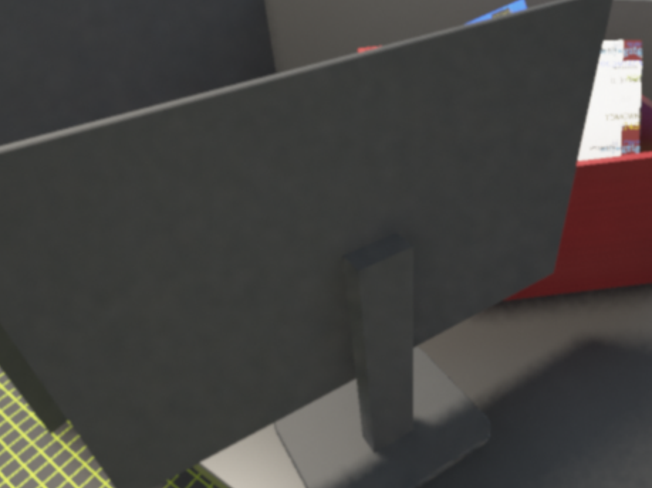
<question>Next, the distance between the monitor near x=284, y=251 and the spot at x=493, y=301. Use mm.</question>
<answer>303 mm</answer>
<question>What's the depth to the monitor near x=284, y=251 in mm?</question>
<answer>392 mm</answer>
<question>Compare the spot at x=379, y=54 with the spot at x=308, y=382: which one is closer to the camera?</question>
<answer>the spot at x=379, y=54</answer>
